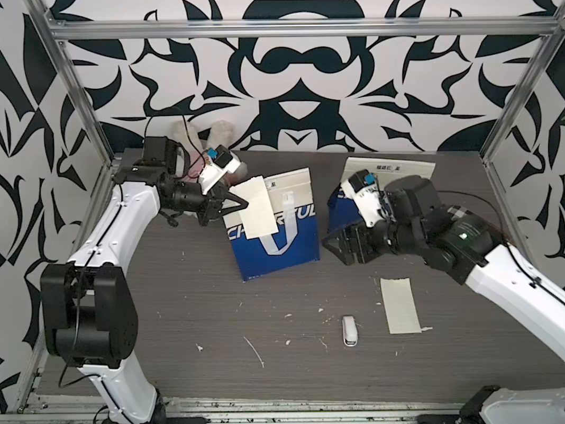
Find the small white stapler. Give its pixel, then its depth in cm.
(351, 336), 84.7 cm
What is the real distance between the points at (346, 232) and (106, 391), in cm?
41.8
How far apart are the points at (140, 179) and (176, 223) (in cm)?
13.1
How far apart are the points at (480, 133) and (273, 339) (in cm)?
86.9
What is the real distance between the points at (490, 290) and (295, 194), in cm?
43.0
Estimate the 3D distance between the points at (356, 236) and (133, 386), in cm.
40.5
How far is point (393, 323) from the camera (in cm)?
89.8
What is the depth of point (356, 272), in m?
0.981
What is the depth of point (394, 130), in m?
1.225
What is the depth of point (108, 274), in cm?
47.0
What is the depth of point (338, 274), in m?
0.970
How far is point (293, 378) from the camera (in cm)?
83.0
